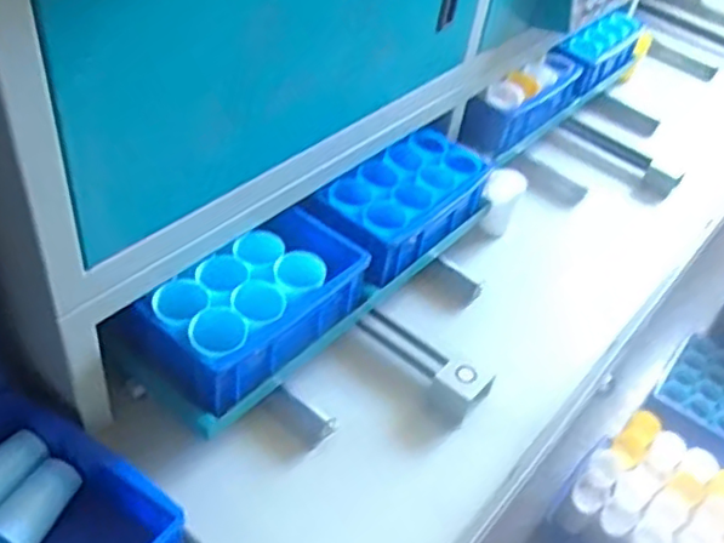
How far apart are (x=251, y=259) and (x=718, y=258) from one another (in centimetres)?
165.8

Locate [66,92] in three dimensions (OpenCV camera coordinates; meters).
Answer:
(-0.250, -0.152, 0.647)

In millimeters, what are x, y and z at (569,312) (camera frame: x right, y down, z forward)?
(328, 64, 1164)

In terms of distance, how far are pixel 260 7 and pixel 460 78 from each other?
45.7 cm

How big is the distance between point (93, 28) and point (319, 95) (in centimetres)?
30.9

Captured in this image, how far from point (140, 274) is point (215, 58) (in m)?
0.246

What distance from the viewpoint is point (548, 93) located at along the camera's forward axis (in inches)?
51.90

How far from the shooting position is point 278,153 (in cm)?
90.3

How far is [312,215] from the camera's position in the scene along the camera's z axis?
3.338 ft

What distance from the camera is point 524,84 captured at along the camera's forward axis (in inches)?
52.50

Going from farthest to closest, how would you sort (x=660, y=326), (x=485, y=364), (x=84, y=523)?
(x=660, y=326) → (x=485, y=364) → (x=84, y=523)

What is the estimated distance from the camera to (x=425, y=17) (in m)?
0.975

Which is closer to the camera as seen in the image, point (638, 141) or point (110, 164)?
point (110, 164)

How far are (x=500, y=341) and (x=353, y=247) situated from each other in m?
0.288

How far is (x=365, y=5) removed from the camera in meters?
0.859

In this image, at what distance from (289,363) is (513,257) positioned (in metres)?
0.459

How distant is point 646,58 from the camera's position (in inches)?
65.58

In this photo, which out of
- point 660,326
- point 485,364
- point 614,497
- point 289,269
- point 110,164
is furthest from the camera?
point 660,326

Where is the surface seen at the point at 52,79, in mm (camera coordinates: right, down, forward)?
(-250, -156, 619)

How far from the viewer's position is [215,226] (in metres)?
0.882

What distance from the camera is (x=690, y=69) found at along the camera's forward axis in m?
1.697

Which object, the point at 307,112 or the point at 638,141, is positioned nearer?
the point at 307,112

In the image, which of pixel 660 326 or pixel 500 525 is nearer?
pixel 500 525
